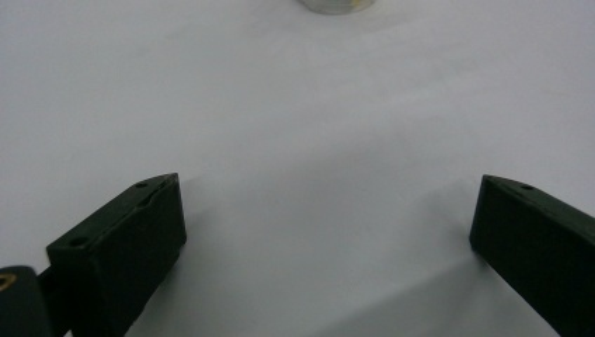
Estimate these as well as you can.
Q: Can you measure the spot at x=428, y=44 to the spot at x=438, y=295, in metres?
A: approximately 0.112 metres
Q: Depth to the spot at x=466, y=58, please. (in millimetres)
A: approximately 141 millimetres
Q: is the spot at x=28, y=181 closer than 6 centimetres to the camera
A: nope
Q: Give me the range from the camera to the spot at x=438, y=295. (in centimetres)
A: approximately 9.9 centimetres
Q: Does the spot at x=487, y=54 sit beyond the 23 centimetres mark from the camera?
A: nope
